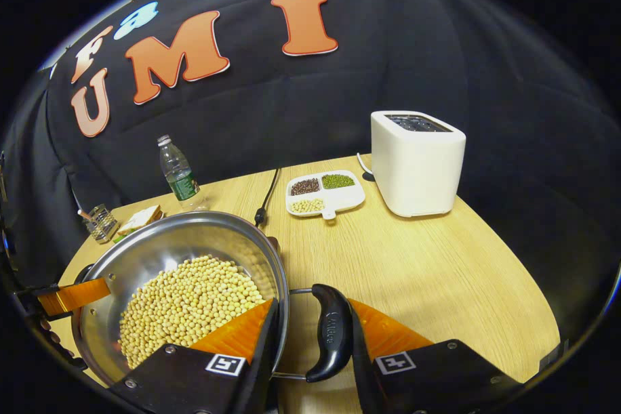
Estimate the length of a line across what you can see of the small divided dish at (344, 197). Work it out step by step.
True span ≈ 16.1 cm
Edge pixels: (285, 202), (363, 189)
Span in the image = √((363 - 285)² + (202 - 189)²) = 79 px
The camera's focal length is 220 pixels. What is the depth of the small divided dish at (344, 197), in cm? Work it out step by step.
Distance = focal length · true span / span in the image = 220 · 16.1 / 79 = 44.8 cm
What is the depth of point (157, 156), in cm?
61.9
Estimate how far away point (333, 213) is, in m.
0.372
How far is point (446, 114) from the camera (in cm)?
56.2
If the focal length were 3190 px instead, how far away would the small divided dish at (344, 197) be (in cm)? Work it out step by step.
Distance = focal length · true span / span in the image = 3190 · 16.1 / 79 = 650.1 cm
